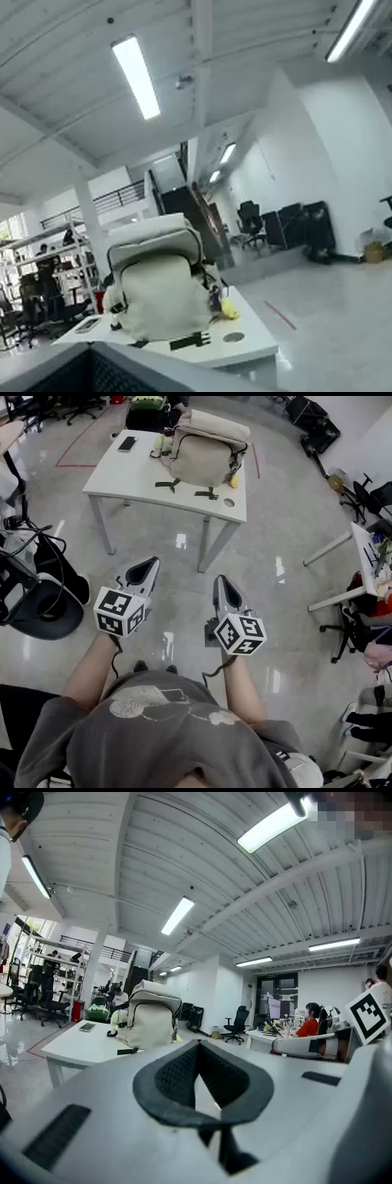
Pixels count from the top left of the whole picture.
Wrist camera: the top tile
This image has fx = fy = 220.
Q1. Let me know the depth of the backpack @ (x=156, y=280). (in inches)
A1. Its depth is about 25.3 inches.

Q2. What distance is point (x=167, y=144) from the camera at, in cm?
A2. Roughly 392.7 centimeters from the viewpoint.

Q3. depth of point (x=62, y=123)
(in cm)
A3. Point (x=62, y=123) sits about 241.1 centimeters away.

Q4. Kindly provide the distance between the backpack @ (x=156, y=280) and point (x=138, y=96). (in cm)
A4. ~195.2 centimeters

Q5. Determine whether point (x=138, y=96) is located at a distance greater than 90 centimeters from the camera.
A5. yes

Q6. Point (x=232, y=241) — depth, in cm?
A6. Estimated at 574.0 centimeters.

